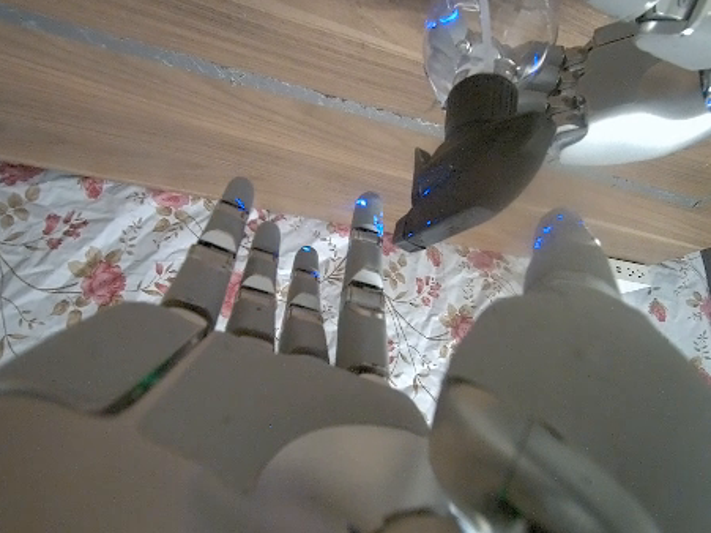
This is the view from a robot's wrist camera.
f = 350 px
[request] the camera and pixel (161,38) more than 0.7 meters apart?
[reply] no
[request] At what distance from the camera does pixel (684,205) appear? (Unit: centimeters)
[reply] roughly 55.8 centimeters
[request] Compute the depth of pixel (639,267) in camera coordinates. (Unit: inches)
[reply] roughly 31.0 inches
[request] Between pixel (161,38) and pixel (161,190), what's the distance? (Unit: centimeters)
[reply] roughly 27.5 centimeters
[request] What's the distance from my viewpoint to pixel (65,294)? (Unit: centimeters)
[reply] roughly 47.9 centimeters
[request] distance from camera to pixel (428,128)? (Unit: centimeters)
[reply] roughly 41.5 centimeters
